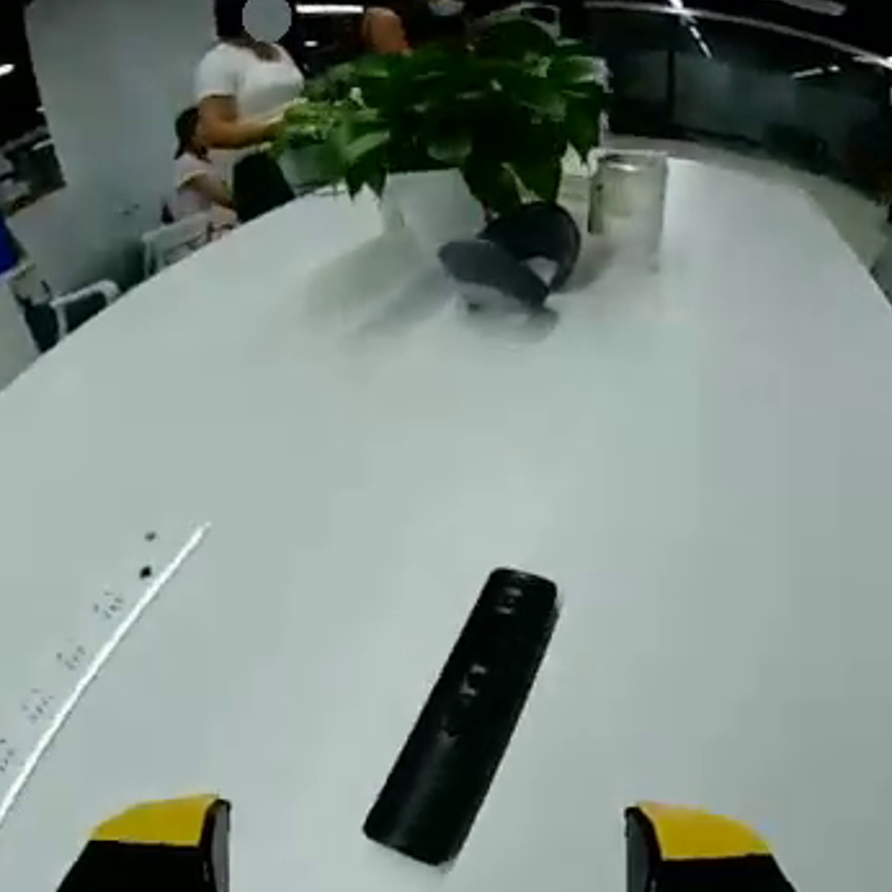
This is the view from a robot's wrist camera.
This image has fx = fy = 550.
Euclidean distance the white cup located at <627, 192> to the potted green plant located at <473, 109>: 22.5 centimeters
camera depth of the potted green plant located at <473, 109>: 41.5 centimeters
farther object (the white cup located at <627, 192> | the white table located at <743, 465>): The white cup
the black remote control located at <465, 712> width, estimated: 4.3 centimeters
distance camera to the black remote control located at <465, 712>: 23.6 centimeters
